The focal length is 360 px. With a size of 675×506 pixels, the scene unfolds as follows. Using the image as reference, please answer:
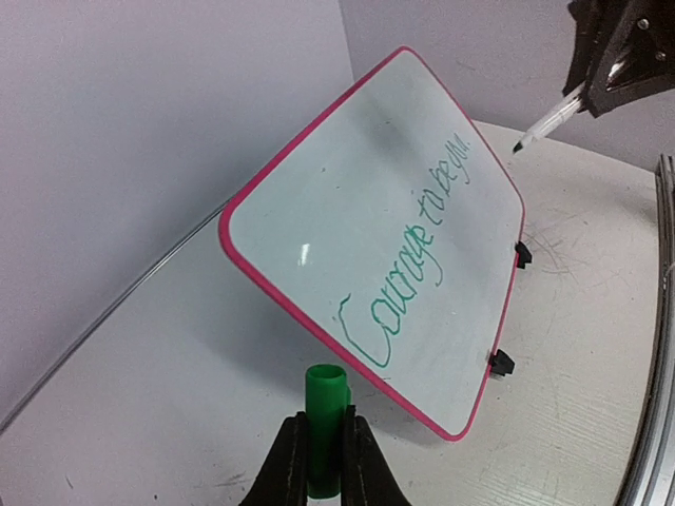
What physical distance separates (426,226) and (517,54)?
521mm

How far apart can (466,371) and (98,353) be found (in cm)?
51.2

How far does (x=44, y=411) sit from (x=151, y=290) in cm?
27.9

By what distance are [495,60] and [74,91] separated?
2.444ft

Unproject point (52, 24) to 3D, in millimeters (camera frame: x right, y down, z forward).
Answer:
(-372, -299, 318)

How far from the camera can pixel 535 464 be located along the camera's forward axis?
261 mm

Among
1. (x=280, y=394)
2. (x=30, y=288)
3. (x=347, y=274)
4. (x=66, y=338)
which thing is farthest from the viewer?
(x=66, y=338)

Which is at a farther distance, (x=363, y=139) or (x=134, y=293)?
(x=134, y=293)

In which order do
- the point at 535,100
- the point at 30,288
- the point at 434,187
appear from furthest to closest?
1. the point at 535,100
2. the point at 30,288
3. the point at 434,187

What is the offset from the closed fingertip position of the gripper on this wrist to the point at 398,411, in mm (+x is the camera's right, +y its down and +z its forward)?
(71, 117, 243)

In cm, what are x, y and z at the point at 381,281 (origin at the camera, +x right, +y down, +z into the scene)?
(3.9, 2.6, 26.2)

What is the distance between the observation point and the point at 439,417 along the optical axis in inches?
10.42

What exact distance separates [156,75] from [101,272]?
336 mm

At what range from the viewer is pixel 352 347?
0.23 metres

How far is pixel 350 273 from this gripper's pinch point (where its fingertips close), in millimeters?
159

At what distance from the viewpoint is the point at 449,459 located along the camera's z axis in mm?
290

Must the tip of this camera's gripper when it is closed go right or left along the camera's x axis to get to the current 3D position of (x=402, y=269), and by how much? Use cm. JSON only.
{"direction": "right", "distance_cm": 5.8}

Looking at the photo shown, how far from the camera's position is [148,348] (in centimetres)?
45.3

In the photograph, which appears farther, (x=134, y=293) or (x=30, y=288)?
(x=134, y=293)

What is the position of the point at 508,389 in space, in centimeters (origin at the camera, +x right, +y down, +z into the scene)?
(18.8, 14.9, 32.2)

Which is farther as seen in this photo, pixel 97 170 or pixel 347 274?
pixel 97 170

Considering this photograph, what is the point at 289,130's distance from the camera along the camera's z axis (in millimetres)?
760

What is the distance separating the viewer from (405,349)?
0.26 meters

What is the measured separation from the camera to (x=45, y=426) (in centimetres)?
38.0

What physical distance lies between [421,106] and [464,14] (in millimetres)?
415

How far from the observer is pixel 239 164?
2.256 feet

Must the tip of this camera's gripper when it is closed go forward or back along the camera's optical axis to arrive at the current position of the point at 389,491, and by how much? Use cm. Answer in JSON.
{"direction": "back", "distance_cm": 3.6}
